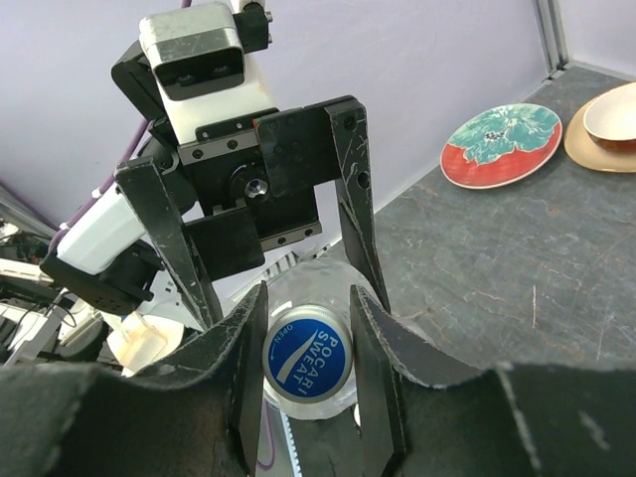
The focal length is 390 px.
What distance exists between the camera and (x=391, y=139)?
845 mm

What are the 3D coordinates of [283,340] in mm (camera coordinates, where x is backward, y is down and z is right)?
(-123, 32, -10)

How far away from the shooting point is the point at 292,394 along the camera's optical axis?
4.84 inches

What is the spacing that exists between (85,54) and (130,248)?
0.335 m

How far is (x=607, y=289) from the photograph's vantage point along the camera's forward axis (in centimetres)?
51.0

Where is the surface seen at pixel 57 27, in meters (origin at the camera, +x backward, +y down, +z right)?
(-0.573, -0.316, -0.386)

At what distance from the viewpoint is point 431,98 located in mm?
814

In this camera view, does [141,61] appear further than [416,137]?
No

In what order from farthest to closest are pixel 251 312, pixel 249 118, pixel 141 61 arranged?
pixel 141 61
pixel 249 118
pixel 251 312

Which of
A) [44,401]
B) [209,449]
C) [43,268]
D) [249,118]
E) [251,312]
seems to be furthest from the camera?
[43,268]

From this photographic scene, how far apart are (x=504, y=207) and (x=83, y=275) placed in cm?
65.2

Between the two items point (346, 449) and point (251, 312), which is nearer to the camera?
point (251, 312)

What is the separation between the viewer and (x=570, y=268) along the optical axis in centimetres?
55.3

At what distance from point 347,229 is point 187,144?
106mm

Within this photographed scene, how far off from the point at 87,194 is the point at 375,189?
1.965ft

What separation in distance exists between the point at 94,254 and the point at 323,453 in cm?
44.2

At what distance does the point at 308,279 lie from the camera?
17.3 cm

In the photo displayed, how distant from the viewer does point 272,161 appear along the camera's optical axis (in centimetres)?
22.7

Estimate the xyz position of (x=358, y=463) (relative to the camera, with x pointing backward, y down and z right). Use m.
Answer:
(-0.563, 0.328, 0.062)

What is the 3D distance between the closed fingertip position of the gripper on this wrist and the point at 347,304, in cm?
1.9

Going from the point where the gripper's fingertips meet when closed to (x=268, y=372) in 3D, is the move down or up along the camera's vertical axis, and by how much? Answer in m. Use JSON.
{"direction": "down", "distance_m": 0.021}

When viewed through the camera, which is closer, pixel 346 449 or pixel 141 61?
pixel 141 61

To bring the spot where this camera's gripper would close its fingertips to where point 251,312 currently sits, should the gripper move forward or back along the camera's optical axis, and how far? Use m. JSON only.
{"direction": "back", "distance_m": 0.036}

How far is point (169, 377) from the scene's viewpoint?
6.7 centimetres

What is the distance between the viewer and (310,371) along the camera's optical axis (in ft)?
0.403

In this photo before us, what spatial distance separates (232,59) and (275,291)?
0.115m

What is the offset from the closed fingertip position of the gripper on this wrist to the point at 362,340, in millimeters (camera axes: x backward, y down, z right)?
(37, 8, 15)
